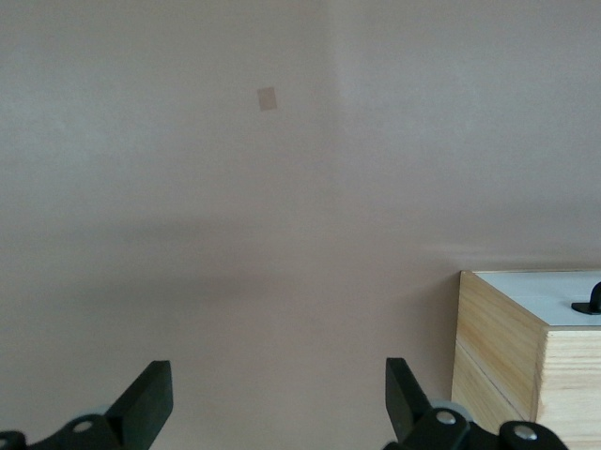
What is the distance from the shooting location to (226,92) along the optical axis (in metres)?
0.51

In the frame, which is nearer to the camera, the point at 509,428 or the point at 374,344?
the point at 509,428

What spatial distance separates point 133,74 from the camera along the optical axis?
1.648 ft

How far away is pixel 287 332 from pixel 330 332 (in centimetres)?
6.7

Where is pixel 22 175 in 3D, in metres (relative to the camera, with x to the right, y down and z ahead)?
(-0.412, -0.078, 0.528)

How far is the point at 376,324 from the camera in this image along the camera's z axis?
578 mm

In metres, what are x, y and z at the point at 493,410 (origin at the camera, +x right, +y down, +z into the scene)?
(0.243, 0.233, 0.462)

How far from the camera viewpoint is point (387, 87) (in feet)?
1.66

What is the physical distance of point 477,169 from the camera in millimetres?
530

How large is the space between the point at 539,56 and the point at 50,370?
2.889ft

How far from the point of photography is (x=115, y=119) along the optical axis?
1.684 feet

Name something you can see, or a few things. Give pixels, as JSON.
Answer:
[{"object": "handle", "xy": [589, 307]}]

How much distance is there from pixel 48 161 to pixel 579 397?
28.53 inches

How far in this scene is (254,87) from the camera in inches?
19.90

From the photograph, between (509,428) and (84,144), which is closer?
(509,428)

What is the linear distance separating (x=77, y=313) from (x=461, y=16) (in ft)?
2.34

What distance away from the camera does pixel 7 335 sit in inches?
22.60
